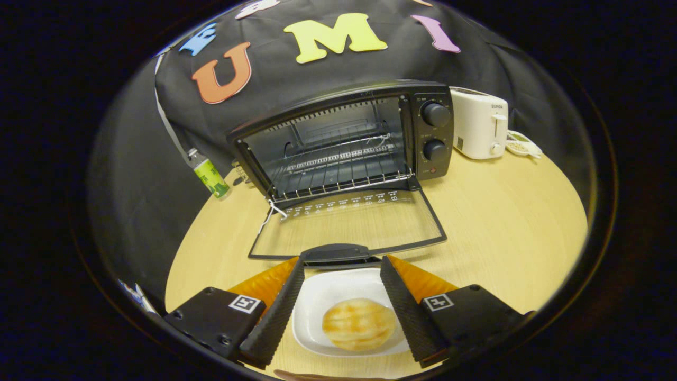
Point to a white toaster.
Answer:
[480, 129]

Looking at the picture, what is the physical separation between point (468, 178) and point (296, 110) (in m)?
0.318

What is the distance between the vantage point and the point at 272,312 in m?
0.065

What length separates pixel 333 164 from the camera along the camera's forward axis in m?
0.346

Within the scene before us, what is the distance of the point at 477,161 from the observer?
28.5 cm

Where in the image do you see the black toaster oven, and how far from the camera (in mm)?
(344, 140), 405 mm

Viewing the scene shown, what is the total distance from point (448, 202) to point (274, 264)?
298 mm

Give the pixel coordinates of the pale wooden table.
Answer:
(502, 222)

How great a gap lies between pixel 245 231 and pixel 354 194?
239mm

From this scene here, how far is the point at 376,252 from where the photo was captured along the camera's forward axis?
0.558ft

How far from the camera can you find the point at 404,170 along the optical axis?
26.3 centimetres

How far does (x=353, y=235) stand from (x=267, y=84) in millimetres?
639

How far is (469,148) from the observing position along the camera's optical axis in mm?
269

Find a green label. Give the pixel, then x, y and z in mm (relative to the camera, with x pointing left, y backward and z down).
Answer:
(209,175), at (384, -390, -73)

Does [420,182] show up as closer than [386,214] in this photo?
No

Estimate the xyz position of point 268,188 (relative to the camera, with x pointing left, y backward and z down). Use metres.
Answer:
(0.130, -0.286, -0.019)

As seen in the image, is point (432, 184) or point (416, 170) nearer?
point (416, 170)

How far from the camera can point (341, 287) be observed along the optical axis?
17.9cm

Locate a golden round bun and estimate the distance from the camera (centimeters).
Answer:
[359,324], 11.6 centimeters

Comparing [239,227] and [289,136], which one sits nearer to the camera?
[239,227]

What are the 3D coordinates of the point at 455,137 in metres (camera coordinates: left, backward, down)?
(-0.251, -0.302, -0.151)

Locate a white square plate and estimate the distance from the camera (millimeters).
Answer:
(317, 302), 169 millimeters

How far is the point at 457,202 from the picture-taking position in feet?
0.777
